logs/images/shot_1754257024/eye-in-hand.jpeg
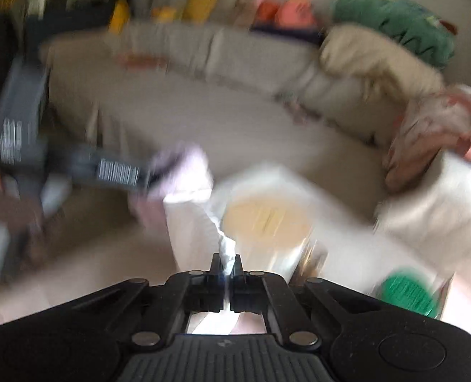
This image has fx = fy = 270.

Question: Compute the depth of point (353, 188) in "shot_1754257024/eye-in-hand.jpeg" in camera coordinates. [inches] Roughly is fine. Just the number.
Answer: 23

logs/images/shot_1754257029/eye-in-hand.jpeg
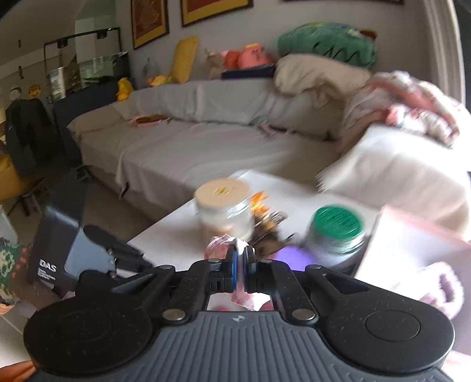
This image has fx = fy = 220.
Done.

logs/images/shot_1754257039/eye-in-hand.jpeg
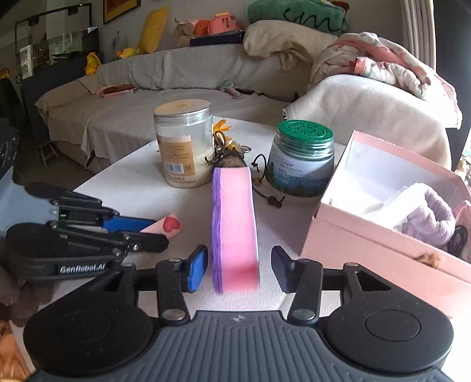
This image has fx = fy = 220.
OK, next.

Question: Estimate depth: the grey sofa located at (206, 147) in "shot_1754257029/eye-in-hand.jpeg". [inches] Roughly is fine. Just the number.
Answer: 36

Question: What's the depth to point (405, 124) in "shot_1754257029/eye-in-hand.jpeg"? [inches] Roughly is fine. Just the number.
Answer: 15

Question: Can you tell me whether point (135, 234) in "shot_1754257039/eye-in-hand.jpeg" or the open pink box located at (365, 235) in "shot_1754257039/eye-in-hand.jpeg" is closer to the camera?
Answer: open pink box located at (365, 235) in "shot_1754257039/eye-in-hand.jpeg"

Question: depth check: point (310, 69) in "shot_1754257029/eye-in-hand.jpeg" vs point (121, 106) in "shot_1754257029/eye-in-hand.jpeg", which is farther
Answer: point (121, 106) in "shot_1754257029/eye-in-hand.jpeg"

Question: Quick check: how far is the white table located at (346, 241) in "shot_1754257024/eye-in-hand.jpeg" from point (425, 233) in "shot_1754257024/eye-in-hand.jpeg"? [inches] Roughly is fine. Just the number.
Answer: 5

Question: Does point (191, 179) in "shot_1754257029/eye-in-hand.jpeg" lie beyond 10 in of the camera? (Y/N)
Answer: Y

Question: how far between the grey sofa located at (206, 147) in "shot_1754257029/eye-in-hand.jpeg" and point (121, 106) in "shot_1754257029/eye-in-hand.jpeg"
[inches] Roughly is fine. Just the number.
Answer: 61

